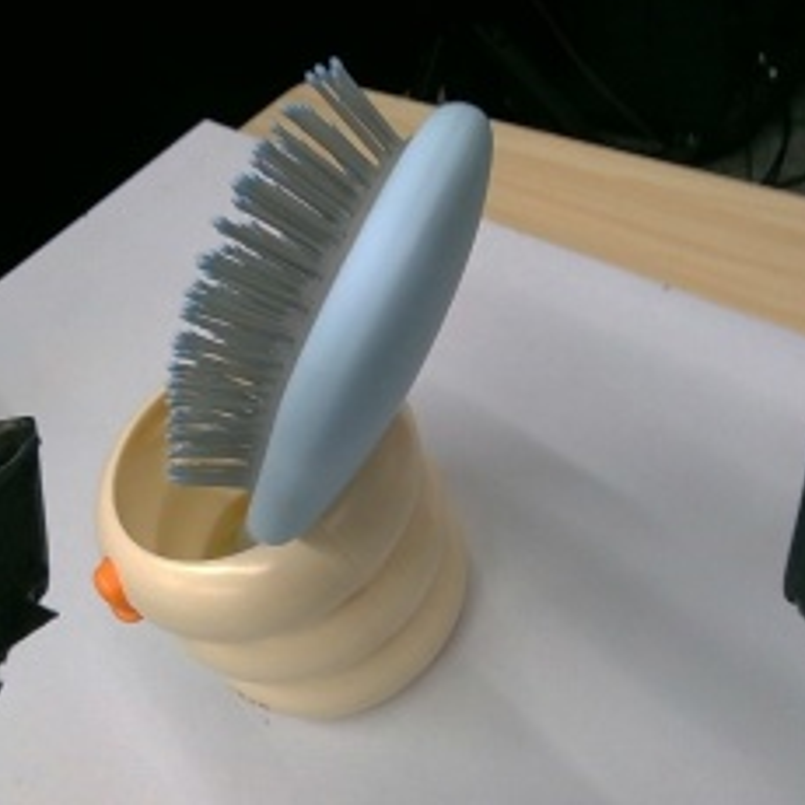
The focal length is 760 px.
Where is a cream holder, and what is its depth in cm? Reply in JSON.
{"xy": [316, 617], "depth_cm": 20.9}
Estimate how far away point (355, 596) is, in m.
0.213
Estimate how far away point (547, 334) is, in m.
0.339
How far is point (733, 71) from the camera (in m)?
1.238
